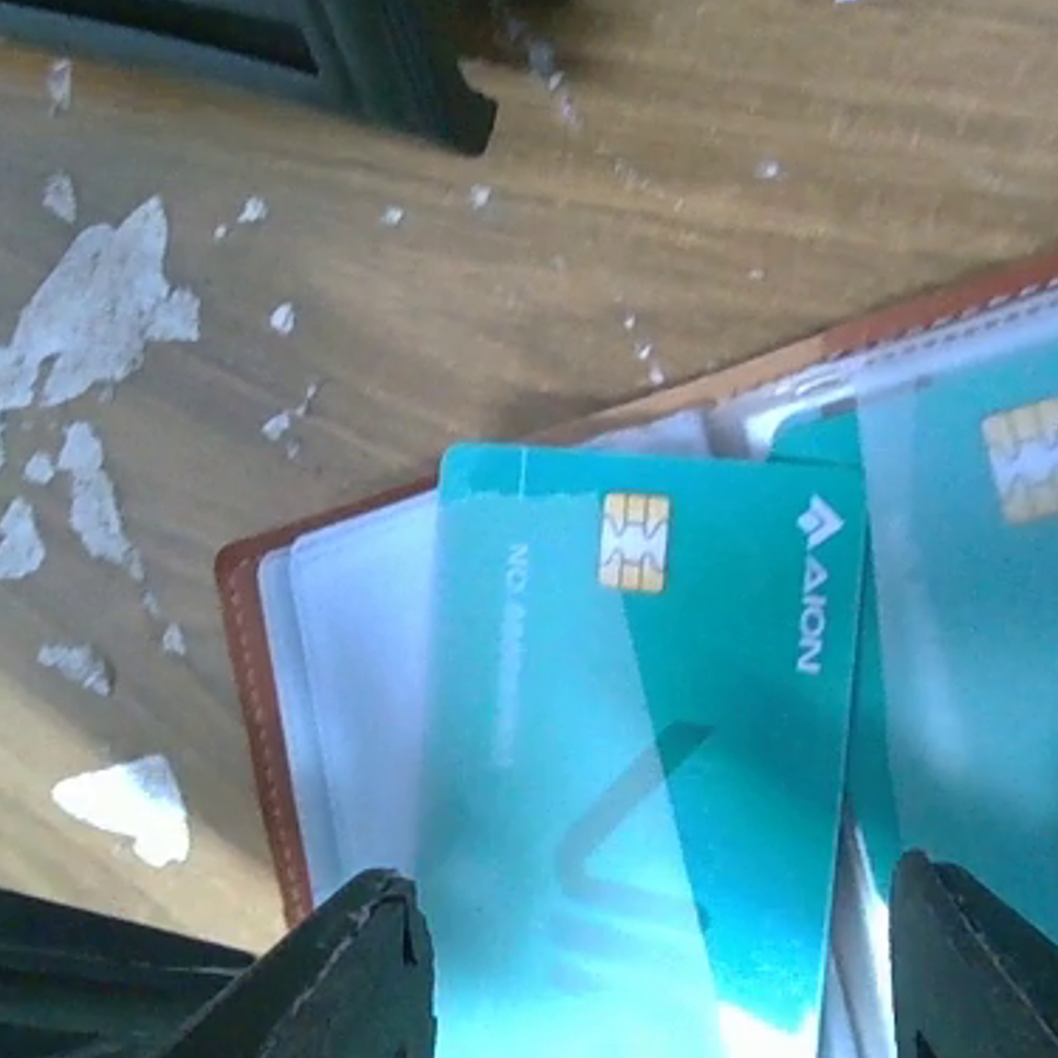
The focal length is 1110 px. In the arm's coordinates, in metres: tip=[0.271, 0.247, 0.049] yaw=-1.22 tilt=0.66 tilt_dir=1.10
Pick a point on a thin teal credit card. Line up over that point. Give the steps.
Thin teal credit card: at (636, 799)
Spot straight below the gripper: (777, 854)
Error right in the image ≈ -0.018 m
Error up in the image ≈ 0.004 m
Image right, in the arm's axes = (cos(yaw), sin(yaw)) = (cos(-1.22), sin(-1.22)) = (0.344, -0.939)
Image up, in the arm's axes = (-sin(yaw), cos(yaw)) = (0.939, 0.344)
Move = error right × image right + error up × image up = -0.018 × (0.344, -0.939) + 0.004 × (0.939, 0.344) = (-0.002, 0.018) m
Goal = tip + move = (0.271, 0.247) + (-0.002, 0.018) = (0.269, 0.265) m
Length of the move = √((-0.002)² + 0.018²) = 0.018 m
Lined up to begin with (within 0.02 m)? 0.018 < 0.02, so yes
